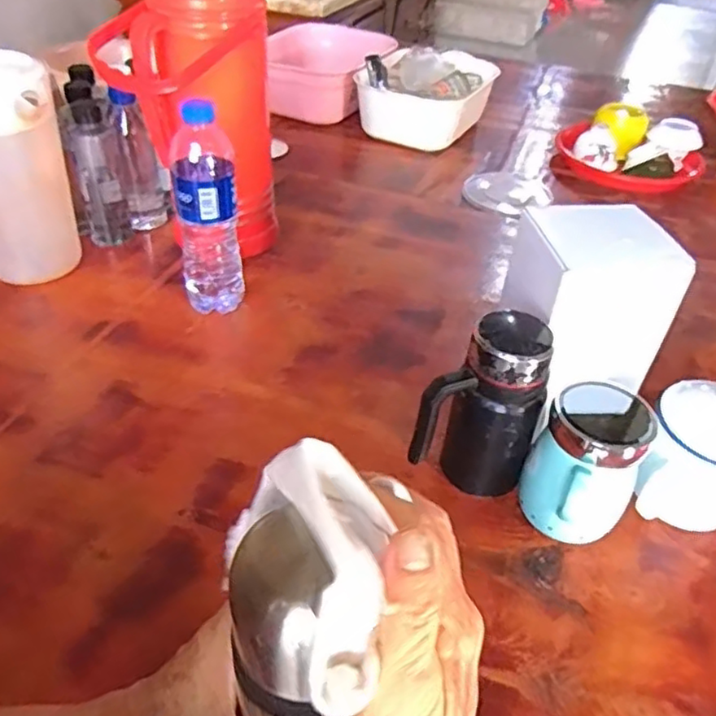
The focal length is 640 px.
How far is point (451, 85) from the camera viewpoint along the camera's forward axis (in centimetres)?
114.3

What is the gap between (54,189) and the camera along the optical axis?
72.2cm

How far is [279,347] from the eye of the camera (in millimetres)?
704

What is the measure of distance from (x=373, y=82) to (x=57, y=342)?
2.441ft

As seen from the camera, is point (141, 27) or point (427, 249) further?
point (427, 249)

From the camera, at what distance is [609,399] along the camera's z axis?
1.950 feet

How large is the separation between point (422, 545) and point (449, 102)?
106.0 cm

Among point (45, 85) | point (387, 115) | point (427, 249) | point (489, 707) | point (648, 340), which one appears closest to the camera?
point (489, 707)

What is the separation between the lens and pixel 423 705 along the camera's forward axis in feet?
0.681

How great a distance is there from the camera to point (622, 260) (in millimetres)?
518

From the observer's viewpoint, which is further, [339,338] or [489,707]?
[339,338]

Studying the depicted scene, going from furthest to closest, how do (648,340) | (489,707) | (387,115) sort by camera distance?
(387,115)
(648,340)
(489,707)

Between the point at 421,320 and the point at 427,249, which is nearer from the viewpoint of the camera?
the point at 421,320

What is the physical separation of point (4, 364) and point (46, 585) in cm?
28.2

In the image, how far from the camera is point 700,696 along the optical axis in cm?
44.2

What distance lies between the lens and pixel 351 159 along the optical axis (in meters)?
1.173

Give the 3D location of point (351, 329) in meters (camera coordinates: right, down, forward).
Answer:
(-0.008, -0.033, 0.735)

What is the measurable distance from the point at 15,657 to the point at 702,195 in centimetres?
115.7

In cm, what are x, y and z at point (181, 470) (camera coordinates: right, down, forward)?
(-15.7, 10.1, 57.3)

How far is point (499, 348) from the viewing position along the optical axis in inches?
18.80

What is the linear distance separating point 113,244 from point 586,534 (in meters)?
0.687

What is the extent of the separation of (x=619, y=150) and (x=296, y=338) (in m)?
0.760

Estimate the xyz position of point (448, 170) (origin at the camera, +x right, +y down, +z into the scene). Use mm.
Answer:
(160, -331, 1131)
